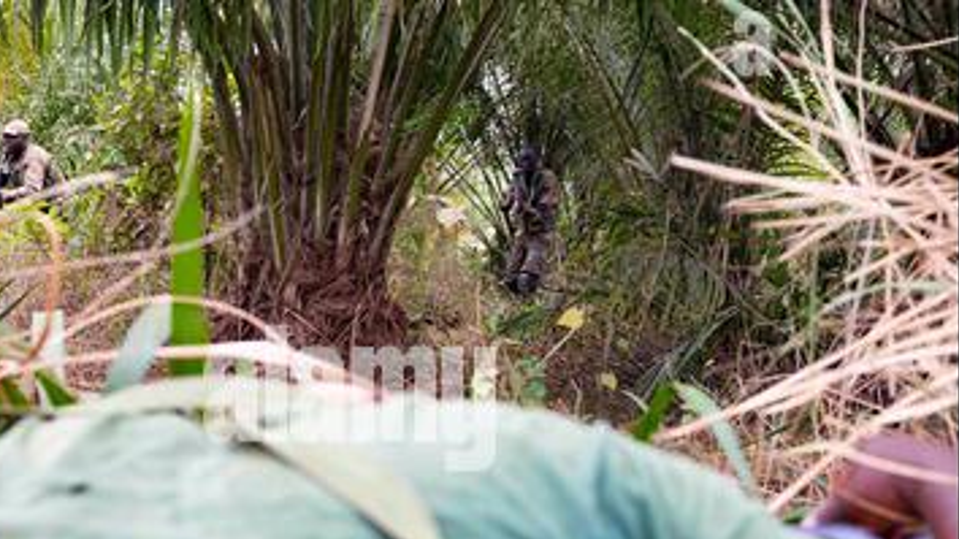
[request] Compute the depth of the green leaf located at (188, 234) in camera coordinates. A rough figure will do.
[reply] approx. 1.6 metres
